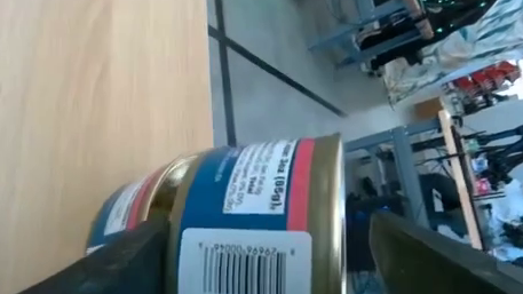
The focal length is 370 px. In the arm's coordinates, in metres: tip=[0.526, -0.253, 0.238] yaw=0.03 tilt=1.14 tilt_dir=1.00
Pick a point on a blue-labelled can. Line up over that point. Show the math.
Blue-labelled can: pixel (248, 252)
Spot straight below the gripper: (93, 275)
Gap right in the image ≈ -0.014 m (measured parallel to the ground, though from here the point appears right of the landing spot)
Gap up in the image ≈ -0.010 m (measured parallel to the ground, though from here the point appears above the landing spot)
Image right, in the arm's axes = (cos(yaw), sin(yaw)) = (cos(0.03), sin(0.03)) = (1.000, 0.030)
Image up, in the arm's axes = (-sin(yaw), cos(yaw)) = (-0.030, 1.000)
Move = gap right × image right + gap up × image up = -0.014 × (1.000, 0.030) + (-0.010) × (-0.030, 1.000) = (-0.014, -0.010) m
New position = tip + move = (0.526, -0.253) + (-0.014, -0.010) = (0.512, -0.263) m
Distance to move = √((-0.014)² + (-0.010)²) = 0.017 m
Lined up before moving (within 0.02 m)? 0.017 < 0.02, so yes
